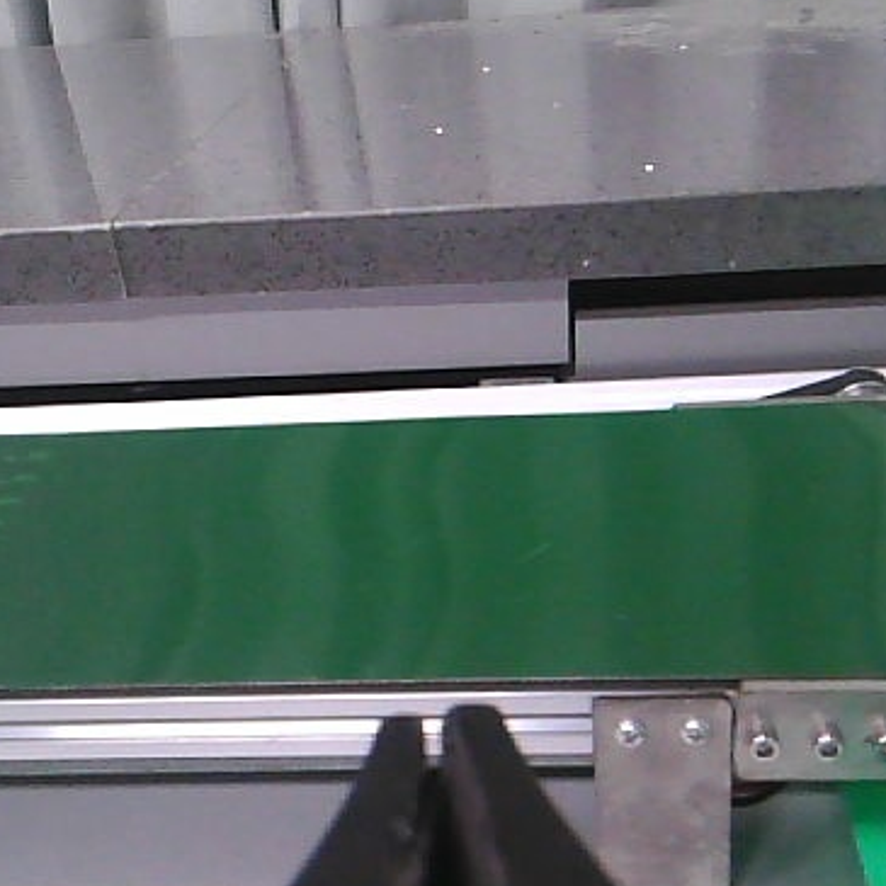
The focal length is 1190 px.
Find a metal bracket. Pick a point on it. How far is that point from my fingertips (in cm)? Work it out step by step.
Where the fingertips would meet: at (459, 805), depth: about 11.7 cm
Metal bracket: at (661, 746), depth: about 29.2 cm
Ahead = object depth - fingertip depth = 29.2 - 11.7 = 17.5 cm
Right of the fingertips: about 5.4 cm
Down from the fingertips: about 3.4 cm
Total distance = sqrt(ahead^2 + right^2 + down^2) = sqrt(17.5^2 + 5.4^2 + 3.4^2) = 18.6 cm
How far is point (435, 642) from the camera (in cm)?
31.2
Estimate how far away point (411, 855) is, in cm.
8.6
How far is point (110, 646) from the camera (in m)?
0.320
